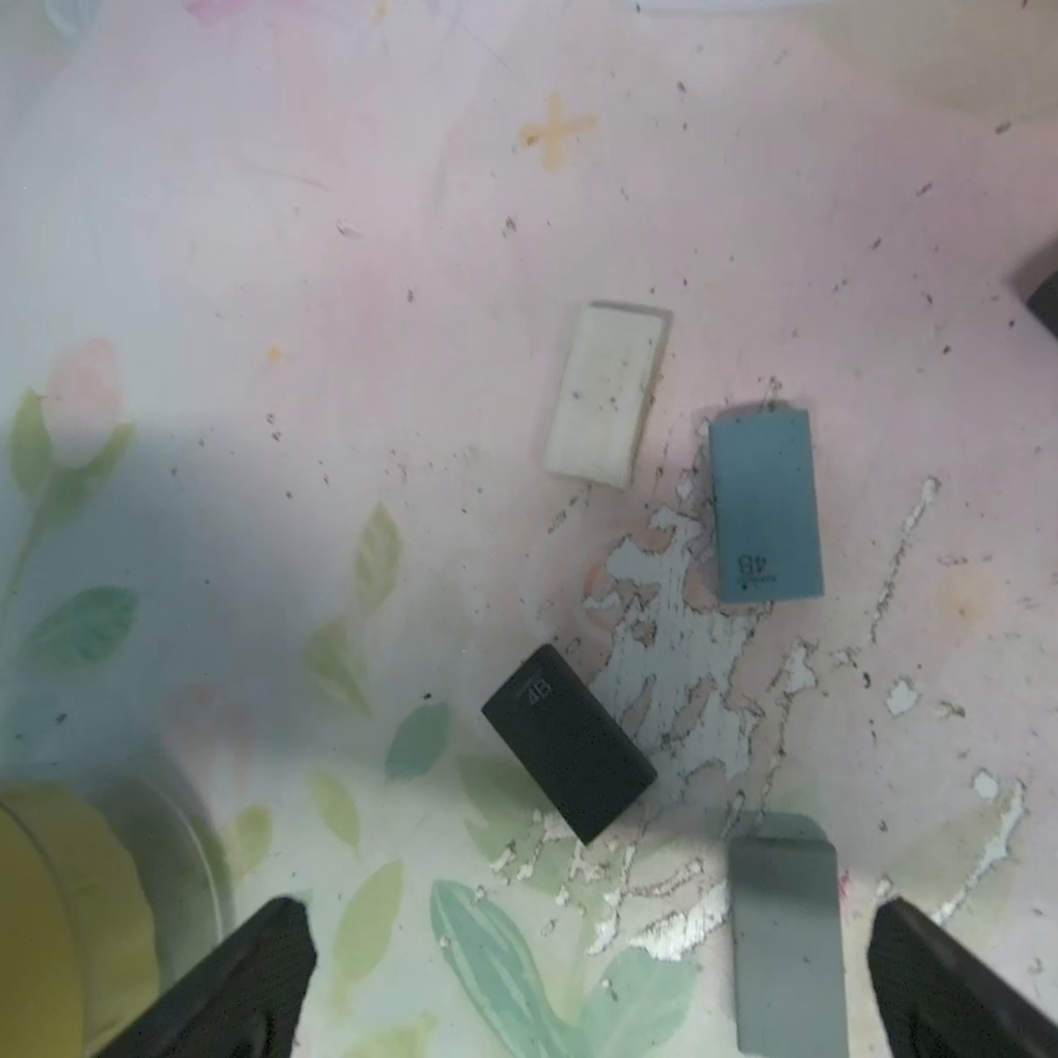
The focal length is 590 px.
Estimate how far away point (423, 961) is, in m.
0.17
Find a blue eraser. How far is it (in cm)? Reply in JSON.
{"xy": [760, 446], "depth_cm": 14.8}
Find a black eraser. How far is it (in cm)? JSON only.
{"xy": [548, 718], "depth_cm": 15.5}
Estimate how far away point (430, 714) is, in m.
0.17
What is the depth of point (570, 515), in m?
0.17
